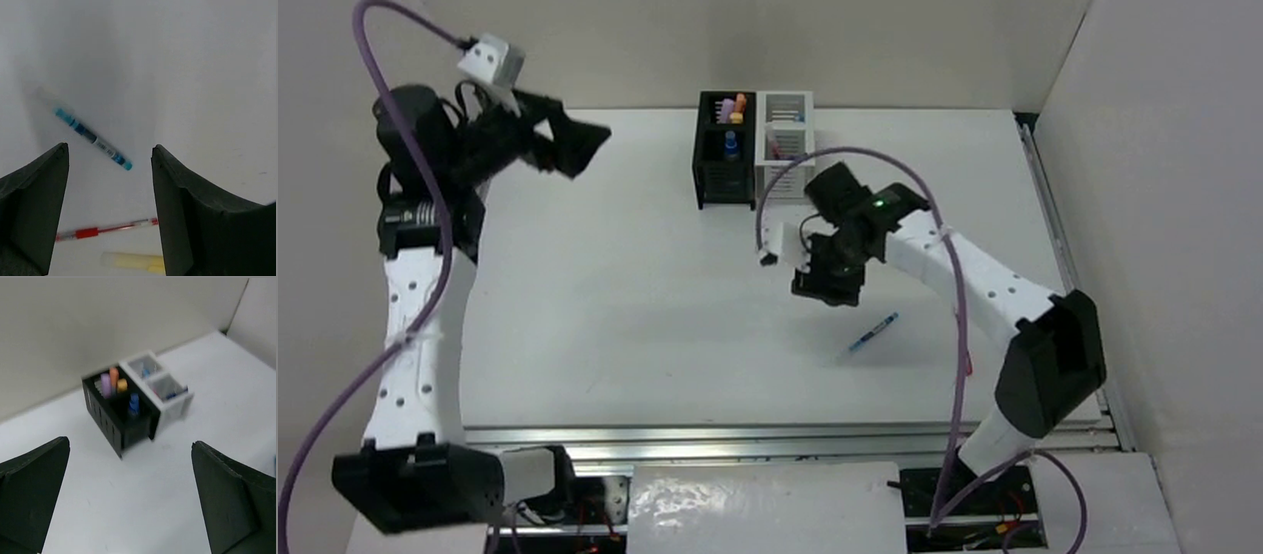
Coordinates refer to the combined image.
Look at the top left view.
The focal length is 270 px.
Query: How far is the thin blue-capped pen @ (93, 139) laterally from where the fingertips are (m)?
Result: Left 0.023 meters
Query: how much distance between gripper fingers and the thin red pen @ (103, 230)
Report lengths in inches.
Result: 10.6 inches
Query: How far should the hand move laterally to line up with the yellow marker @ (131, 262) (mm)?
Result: Right 23 millimeters
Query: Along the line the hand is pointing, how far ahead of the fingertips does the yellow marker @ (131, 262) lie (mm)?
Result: 10 millimeters
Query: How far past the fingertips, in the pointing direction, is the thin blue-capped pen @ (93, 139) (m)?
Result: 0.086 meters
